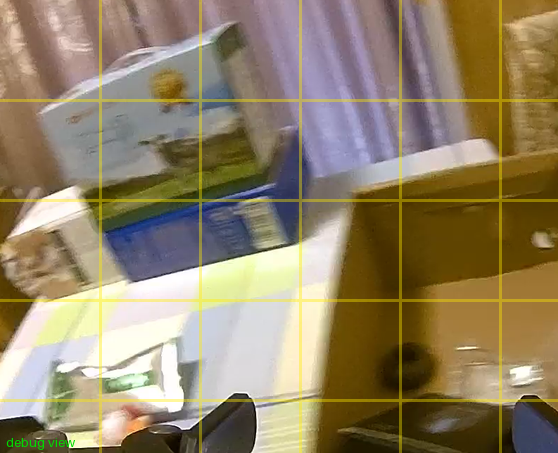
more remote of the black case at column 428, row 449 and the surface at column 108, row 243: the surface at column 108, row 243
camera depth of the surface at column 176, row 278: 0.74 metres
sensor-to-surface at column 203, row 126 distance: 0.64 metres
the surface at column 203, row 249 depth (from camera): 0.73 metres
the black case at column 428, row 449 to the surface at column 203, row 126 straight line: 0.49 metres
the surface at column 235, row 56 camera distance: 0.64 metres
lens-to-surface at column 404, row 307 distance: 0.51 metres
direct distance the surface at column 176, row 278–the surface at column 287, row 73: 1.03 metres
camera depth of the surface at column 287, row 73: 1.60 metres
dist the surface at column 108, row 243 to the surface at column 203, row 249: 0.15 metres
